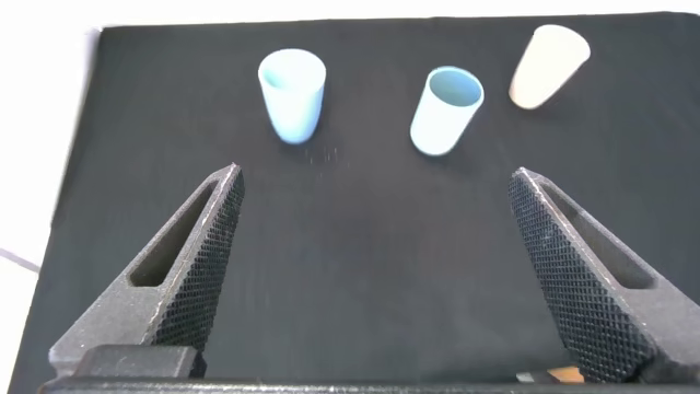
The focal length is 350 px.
1. In this image, is the blue cup at column 292, row 69 narrower than 10cm? Format: JSON
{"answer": true}
2. Length of the blue cup at column 292, row 69? [cm] Format: JSON
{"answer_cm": 11.6}
